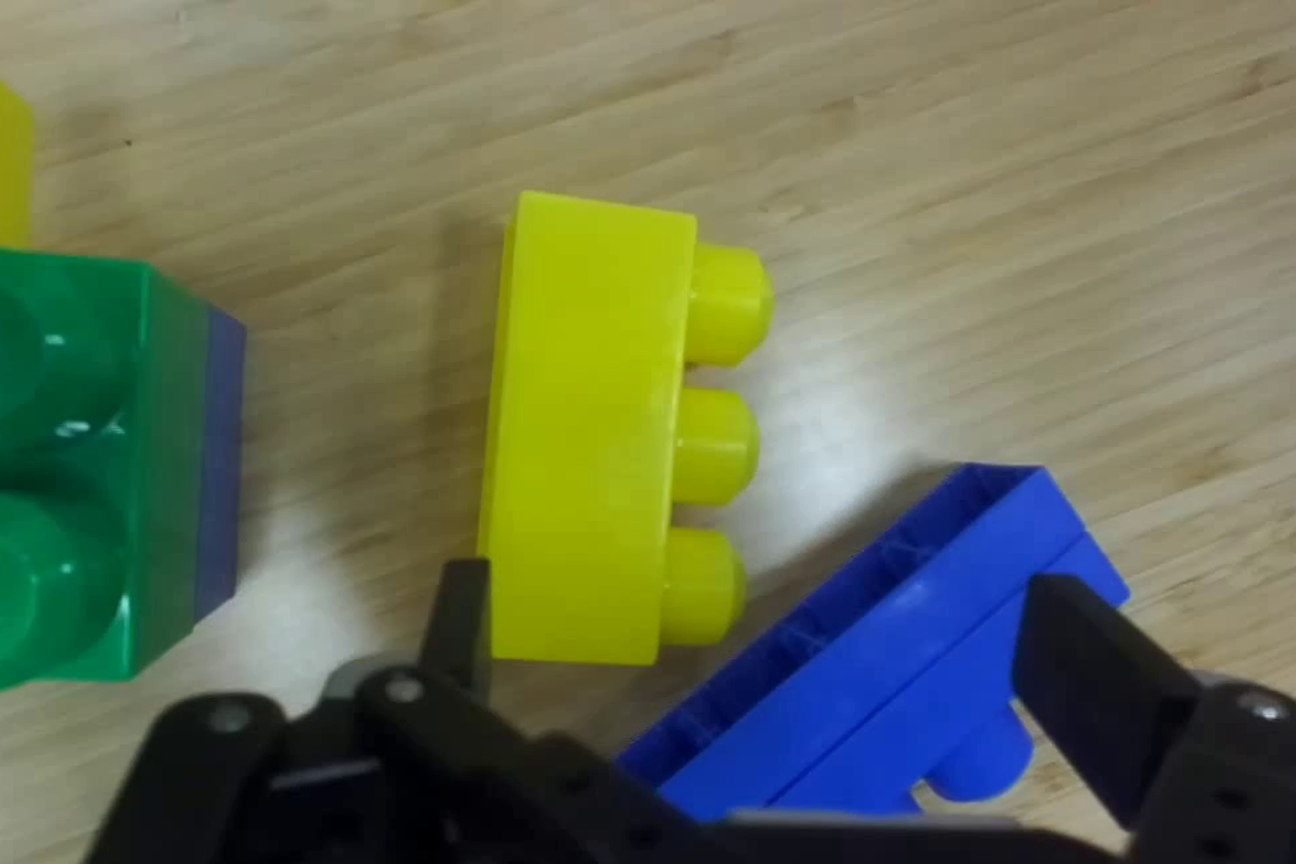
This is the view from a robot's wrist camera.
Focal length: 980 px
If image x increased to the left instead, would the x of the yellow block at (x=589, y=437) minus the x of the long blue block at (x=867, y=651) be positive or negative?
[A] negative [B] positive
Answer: [B]
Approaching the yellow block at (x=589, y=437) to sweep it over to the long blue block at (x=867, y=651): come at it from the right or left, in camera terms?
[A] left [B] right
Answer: [A]
